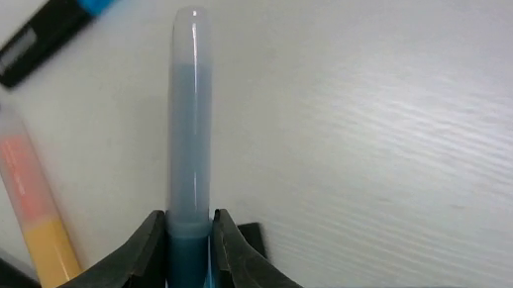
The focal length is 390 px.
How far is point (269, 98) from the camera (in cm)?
21.1
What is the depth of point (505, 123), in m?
0.189
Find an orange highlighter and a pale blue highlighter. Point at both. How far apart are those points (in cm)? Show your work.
Orange highlighter: pixel (42, 226), depth ≈ 21.8 cm
Pale blue highlighter: pixel (187, 262), depth ≈ 9.4 cm
Difference in the image plane ≈ 8.8 cm
Depth difference = 21.8 - 9.4 = 12.4 cm
Straight-line distance = sqrt(difference in the image plane^2 + depth difference^2) = sqrt(8.8^2 + 12.4^2) = 15.2 cm
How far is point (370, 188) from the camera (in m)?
0.199
